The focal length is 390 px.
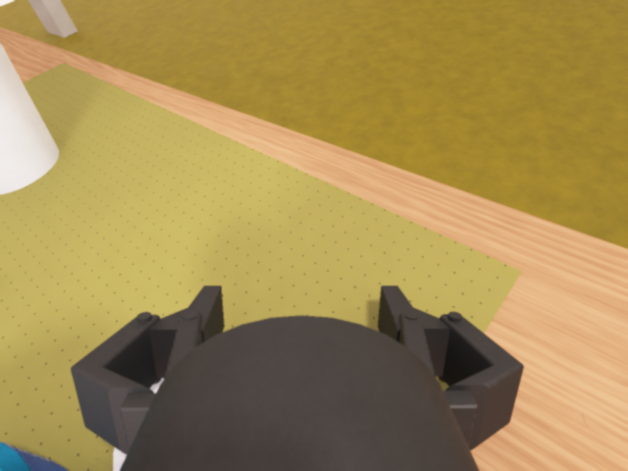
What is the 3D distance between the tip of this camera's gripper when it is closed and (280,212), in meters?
0.076

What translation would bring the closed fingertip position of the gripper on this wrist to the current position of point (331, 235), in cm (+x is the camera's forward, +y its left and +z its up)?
(4.4, -1.4, 3.0)

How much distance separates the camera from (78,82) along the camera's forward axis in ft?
1.245

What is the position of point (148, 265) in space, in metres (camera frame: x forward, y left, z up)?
(0.211, 0.089, -0.016)

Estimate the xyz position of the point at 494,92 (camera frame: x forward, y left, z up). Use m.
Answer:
(1.569, -0.718, 0.569)

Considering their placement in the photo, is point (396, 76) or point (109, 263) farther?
point (396, 76)

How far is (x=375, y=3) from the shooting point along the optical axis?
234.9 cm

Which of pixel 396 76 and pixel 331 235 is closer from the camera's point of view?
pixel 331 235

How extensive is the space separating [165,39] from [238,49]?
1.928 feet

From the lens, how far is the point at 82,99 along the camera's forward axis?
1.162 ft

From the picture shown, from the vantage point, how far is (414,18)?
213.6cm

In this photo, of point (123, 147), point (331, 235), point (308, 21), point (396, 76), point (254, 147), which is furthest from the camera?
point (308, 21)

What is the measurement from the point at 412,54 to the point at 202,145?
73.29 inches

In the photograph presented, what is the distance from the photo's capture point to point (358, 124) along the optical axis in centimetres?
155.6

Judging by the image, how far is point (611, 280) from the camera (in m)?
0.169

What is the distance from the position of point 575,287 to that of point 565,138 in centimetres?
142.2

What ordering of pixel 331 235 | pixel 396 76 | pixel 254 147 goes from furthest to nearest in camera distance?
pixel 396 76 → pixel 254 147 → pixel 331 235

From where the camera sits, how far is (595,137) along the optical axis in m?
1.316

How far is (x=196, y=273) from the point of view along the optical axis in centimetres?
20.3

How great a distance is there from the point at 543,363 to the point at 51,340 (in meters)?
0.216

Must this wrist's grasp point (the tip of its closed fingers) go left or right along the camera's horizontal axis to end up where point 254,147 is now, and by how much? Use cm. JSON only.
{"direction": "left", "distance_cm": 3.6}

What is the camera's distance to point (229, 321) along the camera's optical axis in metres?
0.181

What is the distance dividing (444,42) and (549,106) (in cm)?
67.9

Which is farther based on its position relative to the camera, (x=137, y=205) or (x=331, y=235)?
(x=137, y=205)

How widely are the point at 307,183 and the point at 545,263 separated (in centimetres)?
13.1

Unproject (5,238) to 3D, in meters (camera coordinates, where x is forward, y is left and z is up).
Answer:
(0.242, 0.189, -0.002)
